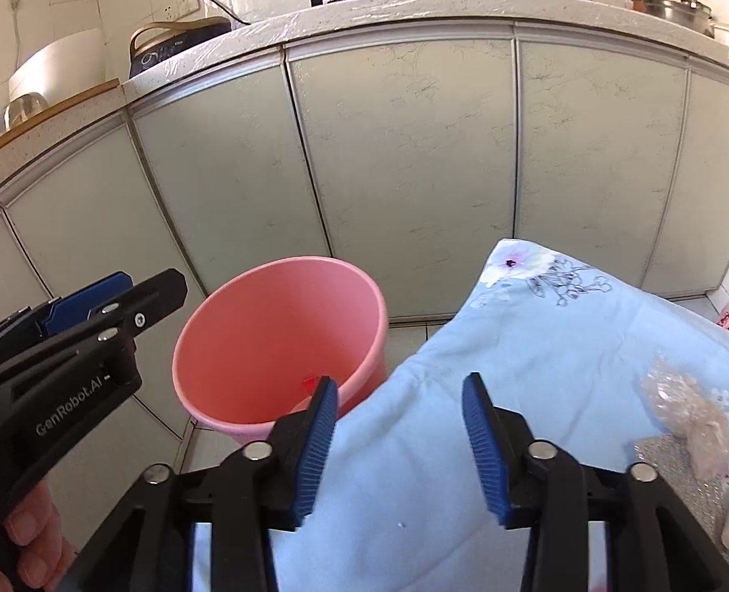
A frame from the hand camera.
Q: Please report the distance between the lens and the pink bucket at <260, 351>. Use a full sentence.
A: The pink bucket at <260, 351> is at a depth of 0.451m.
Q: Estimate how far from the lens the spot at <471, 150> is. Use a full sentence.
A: The camera sees the spot at <471, 150> at a depth of 0.589m.
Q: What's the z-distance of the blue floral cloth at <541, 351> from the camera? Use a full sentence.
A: The blue floral cloth at <541, 351> appears at a camera distance of 0.264m.
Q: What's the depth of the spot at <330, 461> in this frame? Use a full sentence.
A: The camera sees the spot at <330, 461> at a depth of 0.228m.
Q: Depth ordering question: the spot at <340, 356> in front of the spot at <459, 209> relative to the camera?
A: Yes
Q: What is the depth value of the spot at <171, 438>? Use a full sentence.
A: Measured from the camera, the spot at <171, 438> is 0.694m away.
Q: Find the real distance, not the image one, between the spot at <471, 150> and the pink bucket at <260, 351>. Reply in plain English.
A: Straight-line distance, the spot at <471, 150> to the pink bucket at <260, 351>: 0.493m.
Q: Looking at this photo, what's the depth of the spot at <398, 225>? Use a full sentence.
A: The spot at <398, 225> is at a depth of 0.717m.
